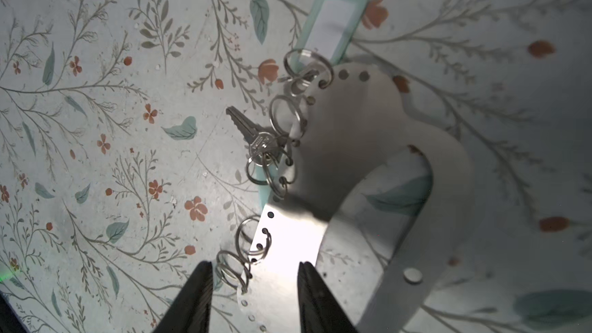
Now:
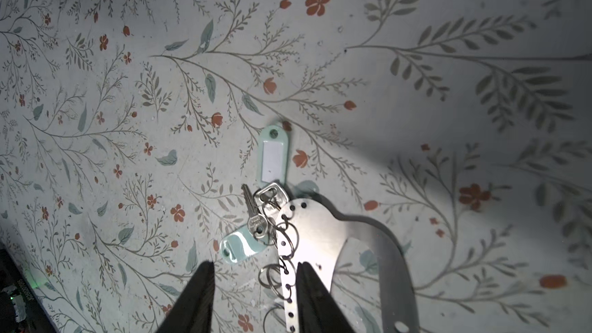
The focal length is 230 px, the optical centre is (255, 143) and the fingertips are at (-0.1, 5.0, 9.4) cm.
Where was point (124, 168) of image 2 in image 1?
[113, 140]
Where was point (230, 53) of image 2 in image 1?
out of view
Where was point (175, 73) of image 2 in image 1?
out of view
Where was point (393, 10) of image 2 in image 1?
out of view
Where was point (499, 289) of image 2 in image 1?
out of view
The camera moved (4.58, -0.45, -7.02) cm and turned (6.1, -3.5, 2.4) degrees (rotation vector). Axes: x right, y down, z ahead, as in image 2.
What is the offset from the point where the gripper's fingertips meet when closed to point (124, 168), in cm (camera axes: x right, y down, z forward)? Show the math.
In image 1: (113, 140)
Lens distortion: small
With the camera's turn undone = (113, 140) rotated by (-6.1, 3.5, -2.4) degrees = (132, 170)
Parallax in x = 132 − 124 = 8 px, too small to triangulate
Depth by eye ≈ 25.1 cm
Right of the camera = (x − centre x) × depth ÷ focal length = (124 − 255) × 25.1 ÷ 230 = -14.3 cm
Down from the camera = (y − centre y) × depth ÷ focal length = (168 − 143) × 25.1 ÷ 230 = 2.7 cm
From the fingertips = (right, down, depth) − fingertips = (-14.3, 2.7, 25.1) − (-0.1, 5.0, 9.4) = (-14.2, -2.3, 15.7) cm
Between the fingers? no
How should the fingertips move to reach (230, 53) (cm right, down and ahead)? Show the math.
In image 1: out of view, so can't triangulate
Depth by eye ≈ 18.7 cm
Right of the camera ≈ -2.1 cm
Down from the camera ≈ -6.9 cm
From the fingertips = (right, down, depth) − fingertips = (-2.1, -6.9, 18.7) − (-0.1, 5.0, 9.4) = (-2.0, -11.9, 9.3) cm
Between the fingers? no
